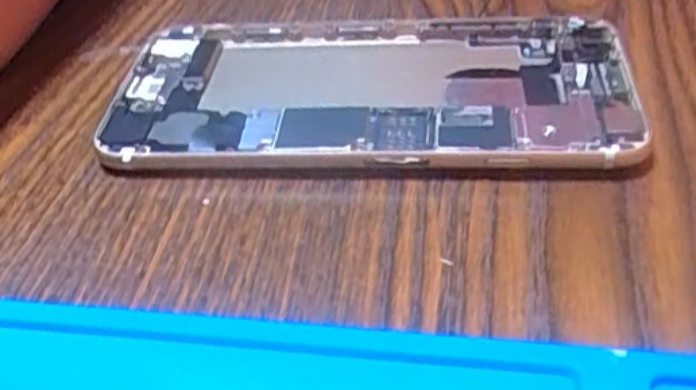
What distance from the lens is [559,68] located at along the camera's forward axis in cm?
21.1

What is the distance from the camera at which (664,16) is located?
0.776 feet

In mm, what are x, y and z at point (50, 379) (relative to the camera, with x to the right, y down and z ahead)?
(-58, 36, 151)

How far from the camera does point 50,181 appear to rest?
0.19 m

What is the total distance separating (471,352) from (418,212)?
0.148 feet

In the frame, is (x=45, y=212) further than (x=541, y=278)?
Yes

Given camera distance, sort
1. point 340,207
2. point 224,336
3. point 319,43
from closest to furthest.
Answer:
point 224,336
point 340,207
point 319,43

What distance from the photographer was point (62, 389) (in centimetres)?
14.9

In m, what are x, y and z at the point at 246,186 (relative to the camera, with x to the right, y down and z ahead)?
(-0.025, -0.002, 0.190)

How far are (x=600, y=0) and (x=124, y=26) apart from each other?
153 mm

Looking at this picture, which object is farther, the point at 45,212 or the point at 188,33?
the point at 188,33

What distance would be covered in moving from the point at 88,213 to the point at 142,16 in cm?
9.8

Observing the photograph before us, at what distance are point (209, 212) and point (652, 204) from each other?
101 millimetres

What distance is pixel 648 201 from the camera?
174 millimetres

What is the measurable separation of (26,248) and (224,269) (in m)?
0.05

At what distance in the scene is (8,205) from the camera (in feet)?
0.62

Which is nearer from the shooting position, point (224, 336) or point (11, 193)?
point (224, 336)

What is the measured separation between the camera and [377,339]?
145 millimetres

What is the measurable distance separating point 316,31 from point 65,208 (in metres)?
0.09

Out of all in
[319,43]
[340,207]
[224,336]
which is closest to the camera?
[224,336]

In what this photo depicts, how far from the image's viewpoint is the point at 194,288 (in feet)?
0.53

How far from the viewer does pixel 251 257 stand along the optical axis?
0.17 m

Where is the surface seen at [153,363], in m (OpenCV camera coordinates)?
(-0.038, 0.033, 0.150)
